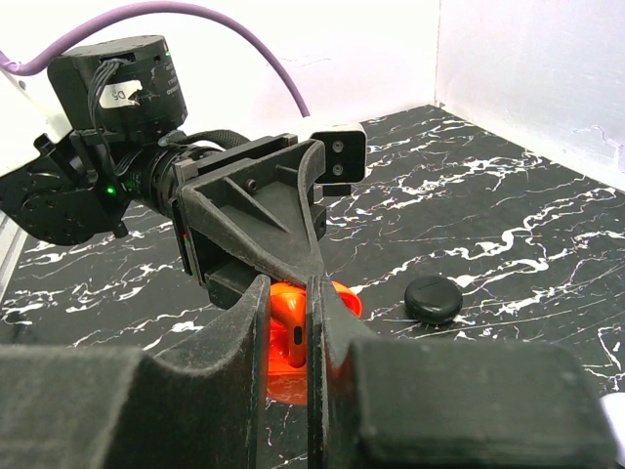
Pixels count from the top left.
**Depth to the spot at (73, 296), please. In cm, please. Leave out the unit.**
41.5

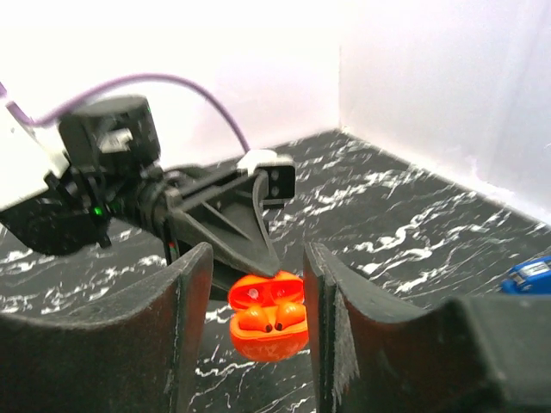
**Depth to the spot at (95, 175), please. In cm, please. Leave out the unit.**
28.3

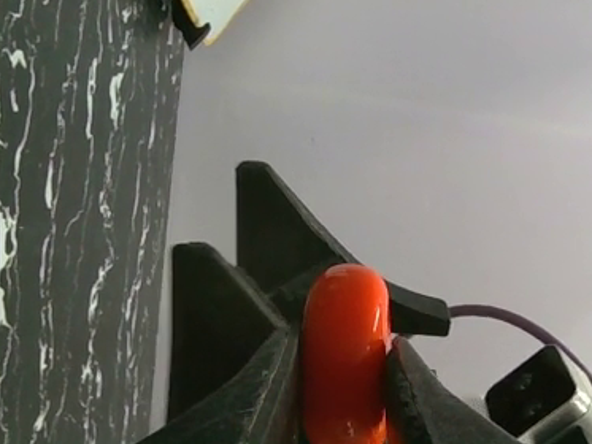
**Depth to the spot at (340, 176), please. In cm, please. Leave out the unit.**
75.2

